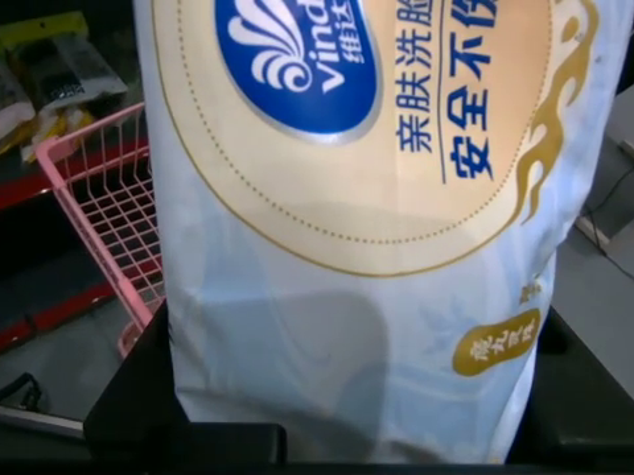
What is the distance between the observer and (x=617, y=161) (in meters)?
1.995

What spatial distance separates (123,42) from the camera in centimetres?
89.0

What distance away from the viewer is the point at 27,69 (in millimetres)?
767

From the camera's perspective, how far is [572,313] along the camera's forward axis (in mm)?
1486

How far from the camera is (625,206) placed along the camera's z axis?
186.9cm

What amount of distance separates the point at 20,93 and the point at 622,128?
2.432 metres

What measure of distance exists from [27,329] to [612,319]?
70.52 inches

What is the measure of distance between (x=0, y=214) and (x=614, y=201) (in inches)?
84.46

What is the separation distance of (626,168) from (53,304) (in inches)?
90.72

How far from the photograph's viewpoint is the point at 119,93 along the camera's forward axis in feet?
2.594

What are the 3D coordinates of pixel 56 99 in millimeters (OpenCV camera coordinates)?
(-457, -242, 743)

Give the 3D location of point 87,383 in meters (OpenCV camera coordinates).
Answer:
(-0.561, 0.357, 1.041)

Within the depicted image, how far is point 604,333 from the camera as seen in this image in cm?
148.6

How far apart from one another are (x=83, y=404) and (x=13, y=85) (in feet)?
2.373

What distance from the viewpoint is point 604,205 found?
1837 mm

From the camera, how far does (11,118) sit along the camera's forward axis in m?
0.725

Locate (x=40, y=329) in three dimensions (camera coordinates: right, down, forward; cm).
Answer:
(-66.6, 22.1, 102.1)
